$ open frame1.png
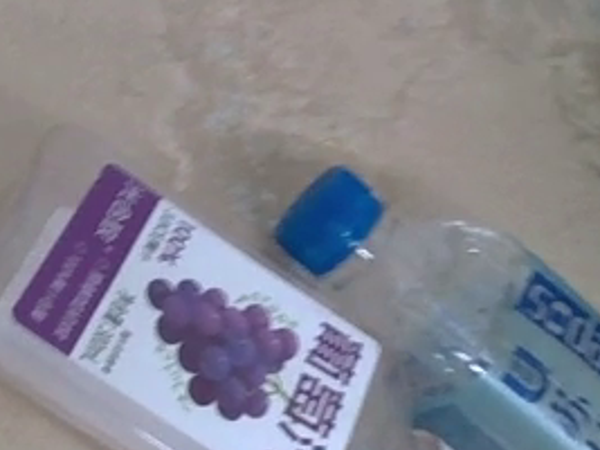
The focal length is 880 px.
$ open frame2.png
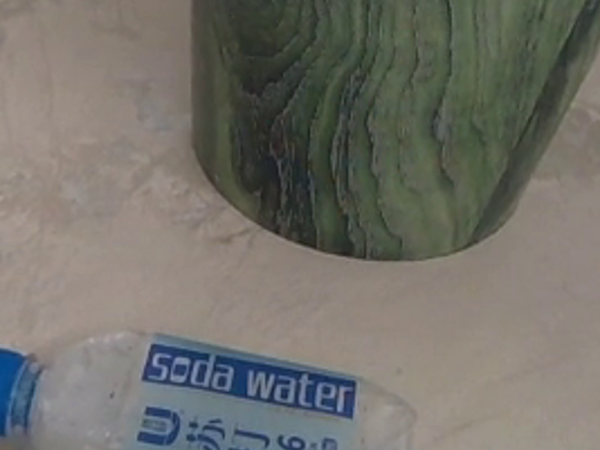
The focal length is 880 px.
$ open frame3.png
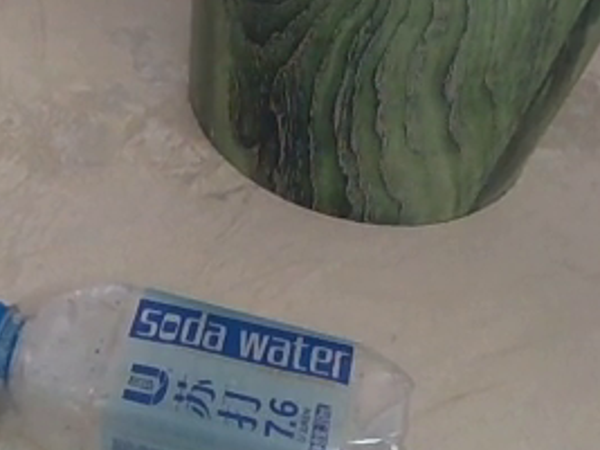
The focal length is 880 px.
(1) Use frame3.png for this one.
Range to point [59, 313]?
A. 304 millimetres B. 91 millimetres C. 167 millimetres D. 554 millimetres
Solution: A. 304 millimetres
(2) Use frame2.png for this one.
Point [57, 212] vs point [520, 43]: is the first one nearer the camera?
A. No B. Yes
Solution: A. No
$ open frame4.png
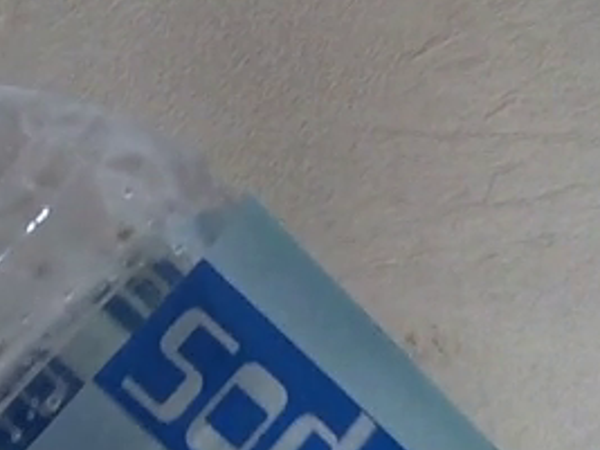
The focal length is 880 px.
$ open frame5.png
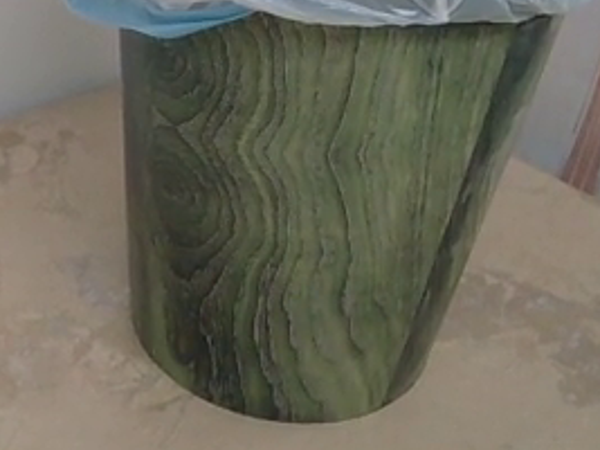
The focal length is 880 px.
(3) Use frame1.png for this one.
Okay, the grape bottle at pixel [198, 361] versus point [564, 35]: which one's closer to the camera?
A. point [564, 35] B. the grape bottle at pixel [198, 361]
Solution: B. the grape bottle at pixel [198, 361]
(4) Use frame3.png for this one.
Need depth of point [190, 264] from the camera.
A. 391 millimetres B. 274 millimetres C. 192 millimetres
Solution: A. 391 millimetres
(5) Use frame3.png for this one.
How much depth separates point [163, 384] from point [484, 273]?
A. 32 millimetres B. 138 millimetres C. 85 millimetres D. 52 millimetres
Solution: B. 138 millimetres
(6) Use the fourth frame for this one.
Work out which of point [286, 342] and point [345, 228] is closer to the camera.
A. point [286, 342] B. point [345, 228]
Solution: A. point [286, 342]
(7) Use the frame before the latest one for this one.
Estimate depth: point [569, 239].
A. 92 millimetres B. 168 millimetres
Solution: B. 168 millimetres
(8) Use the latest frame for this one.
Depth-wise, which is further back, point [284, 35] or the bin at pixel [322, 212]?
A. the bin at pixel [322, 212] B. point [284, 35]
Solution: A. the bin at pixel [322, 212]
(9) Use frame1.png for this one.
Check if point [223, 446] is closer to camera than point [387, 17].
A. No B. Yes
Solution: B. Yes
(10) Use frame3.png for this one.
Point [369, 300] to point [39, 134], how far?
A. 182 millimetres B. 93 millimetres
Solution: A. 182 millimetres
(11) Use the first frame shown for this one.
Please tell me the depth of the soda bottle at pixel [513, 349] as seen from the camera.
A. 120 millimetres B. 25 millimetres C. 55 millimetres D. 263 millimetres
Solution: D. 263 millimetres
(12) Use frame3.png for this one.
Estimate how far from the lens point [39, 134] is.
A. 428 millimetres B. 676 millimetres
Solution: A. 428 millimetres
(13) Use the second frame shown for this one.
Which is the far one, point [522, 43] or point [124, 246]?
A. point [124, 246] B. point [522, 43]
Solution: A. point [124, 246]
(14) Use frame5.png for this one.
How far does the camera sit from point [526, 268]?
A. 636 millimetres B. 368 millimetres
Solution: A. 636 millimetres
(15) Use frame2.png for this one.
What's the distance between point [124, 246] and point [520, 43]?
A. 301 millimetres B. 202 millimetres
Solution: B. 202 millimetres
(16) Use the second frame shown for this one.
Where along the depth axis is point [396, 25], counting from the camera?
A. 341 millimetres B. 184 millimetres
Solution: A. 341 millimetres
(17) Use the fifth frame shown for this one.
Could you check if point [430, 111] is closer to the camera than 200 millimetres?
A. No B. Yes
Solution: A. No
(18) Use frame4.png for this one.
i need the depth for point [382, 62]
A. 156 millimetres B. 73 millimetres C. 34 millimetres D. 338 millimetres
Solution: A. 156 millimetres
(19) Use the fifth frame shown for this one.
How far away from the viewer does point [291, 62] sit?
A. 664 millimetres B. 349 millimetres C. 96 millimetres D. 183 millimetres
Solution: B. 349 millimetres
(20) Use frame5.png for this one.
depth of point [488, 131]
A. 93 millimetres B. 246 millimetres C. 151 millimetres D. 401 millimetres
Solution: D. 401 millimetres
